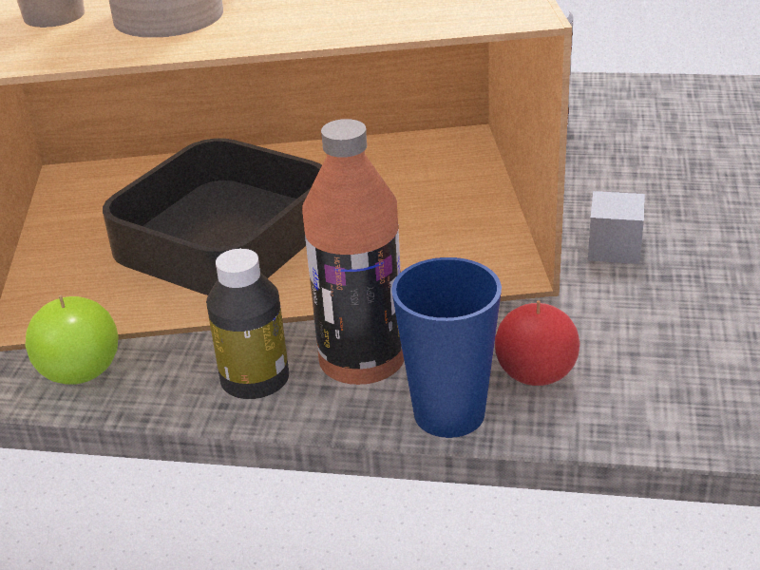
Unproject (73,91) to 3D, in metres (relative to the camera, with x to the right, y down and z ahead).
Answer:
(-0.299, -0.188, 1.089)

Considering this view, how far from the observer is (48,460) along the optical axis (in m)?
1.863

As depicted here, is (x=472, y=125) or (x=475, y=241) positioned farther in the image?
(x=472, y=125)

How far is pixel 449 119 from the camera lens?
45.07 inches

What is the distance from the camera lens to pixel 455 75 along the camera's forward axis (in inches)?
44.00

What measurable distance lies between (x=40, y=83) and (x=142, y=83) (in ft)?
0.317

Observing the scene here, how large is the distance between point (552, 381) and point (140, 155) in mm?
535

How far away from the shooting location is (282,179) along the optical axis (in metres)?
1.039

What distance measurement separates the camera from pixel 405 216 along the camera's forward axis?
101.4 centimetres

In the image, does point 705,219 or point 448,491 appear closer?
point 705,219

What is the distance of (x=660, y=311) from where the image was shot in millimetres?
886

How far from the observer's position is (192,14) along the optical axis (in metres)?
0.802

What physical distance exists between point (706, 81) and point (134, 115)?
2.007ft

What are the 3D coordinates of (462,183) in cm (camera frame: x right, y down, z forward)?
(7.8, -9.6, 105.6)

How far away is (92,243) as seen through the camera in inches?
39.52

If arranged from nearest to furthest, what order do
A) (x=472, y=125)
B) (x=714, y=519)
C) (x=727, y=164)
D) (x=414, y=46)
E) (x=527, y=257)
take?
(x=414, y=46), (x=527, y=257), (x=727, y=164), (x=472, y=125), (x=714, y=519)

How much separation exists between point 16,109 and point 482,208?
44.7 centimetres

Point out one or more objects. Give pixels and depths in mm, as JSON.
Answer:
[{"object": "tray", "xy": [211, 212], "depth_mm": 1031}, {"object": "cup", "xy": [447, 345], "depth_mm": 722}]
